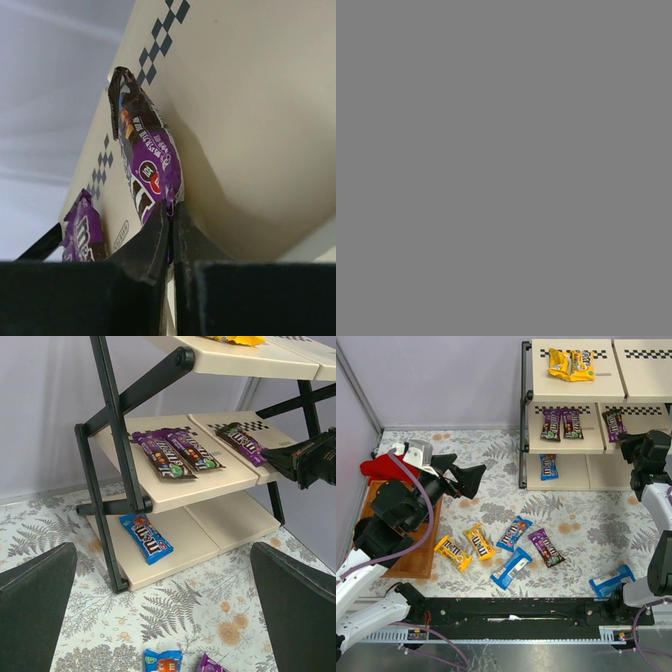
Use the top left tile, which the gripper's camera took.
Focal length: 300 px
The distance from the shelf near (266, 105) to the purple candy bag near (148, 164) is 6.5 centimetres.
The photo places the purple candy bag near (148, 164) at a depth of 15.4 centimetres.
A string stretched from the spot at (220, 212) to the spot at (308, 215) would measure 4.4 centimetres.
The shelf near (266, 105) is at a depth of 11.8 centimetres.
